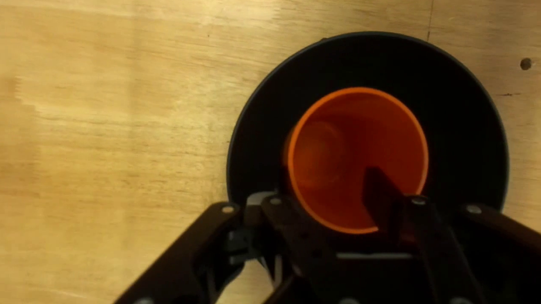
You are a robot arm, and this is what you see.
How far is pixel x=365, y=42 from the bowl at x=258, y=139, in inches?
Estimated: 3.7 inches.

Guess how far the bowl at x=258, y=139 is from the lens. I need it in inches.
Roughly 8.6 inches.

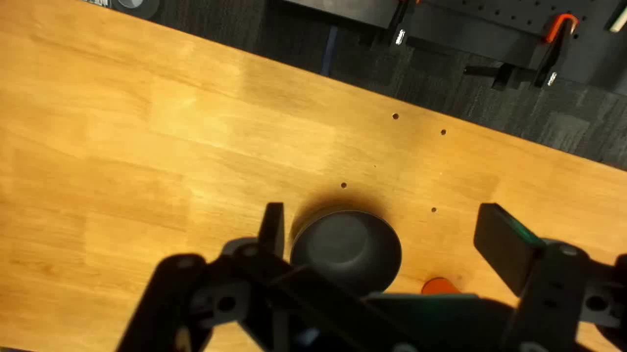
How far is the bowl at x=343, y=242 from the cup at x=438, y=286, in inches?
Estimated: 7.5 inches.

Guess how far the bowl at x=343, y=242 is from the lens. I need it in inches.
Roughly 23.7 inches.

